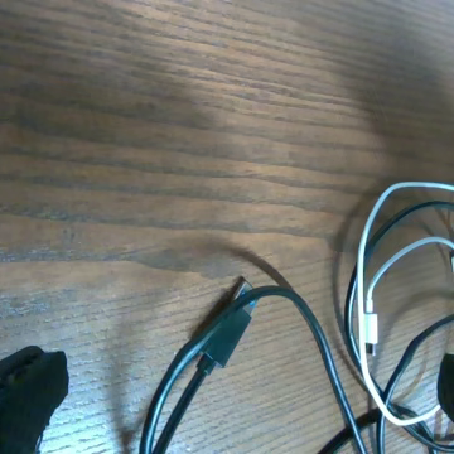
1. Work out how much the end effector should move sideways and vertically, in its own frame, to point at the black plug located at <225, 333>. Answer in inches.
Left 0.5 in / down 2.2 in.
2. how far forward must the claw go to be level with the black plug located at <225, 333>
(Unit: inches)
3.1 in.
